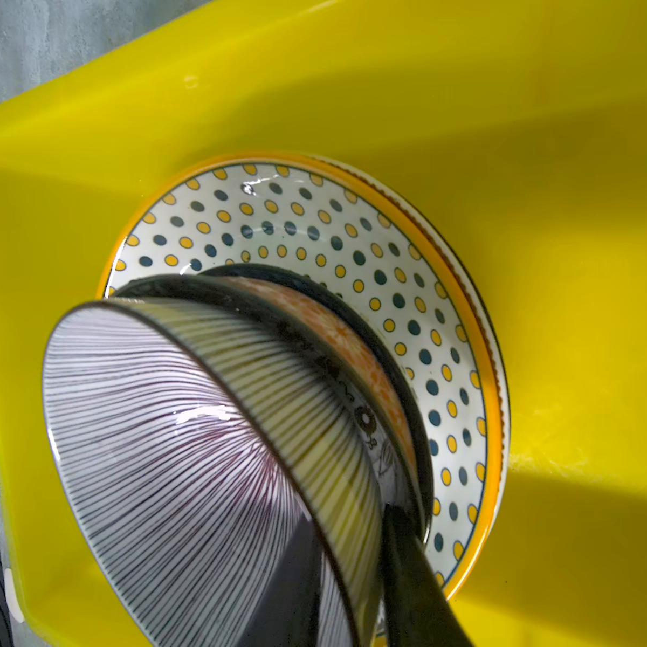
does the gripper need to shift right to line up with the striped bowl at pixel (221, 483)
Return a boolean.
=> false
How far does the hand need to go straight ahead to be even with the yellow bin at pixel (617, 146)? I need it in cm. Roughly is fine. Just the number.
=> 9
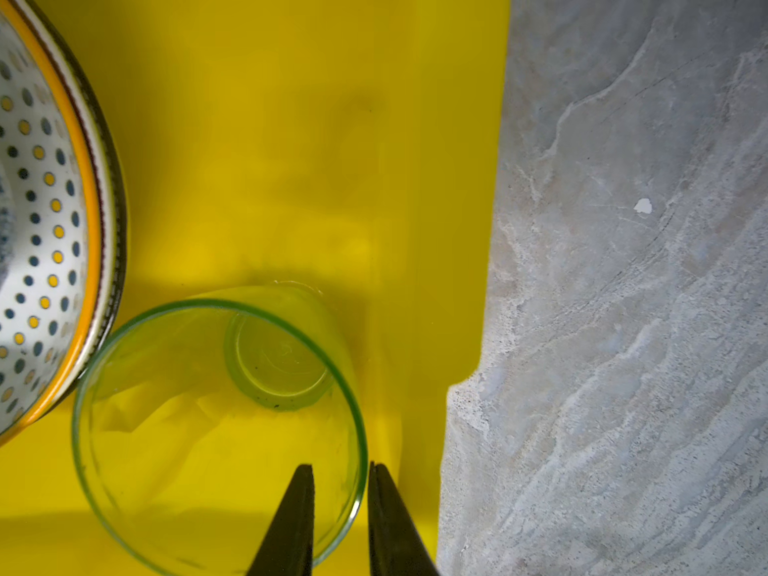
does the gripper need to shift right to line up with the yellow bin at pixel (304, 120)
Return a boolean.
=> false
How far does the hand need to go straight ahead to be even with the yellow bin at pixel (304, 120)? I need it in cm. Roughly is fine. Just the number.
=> 12
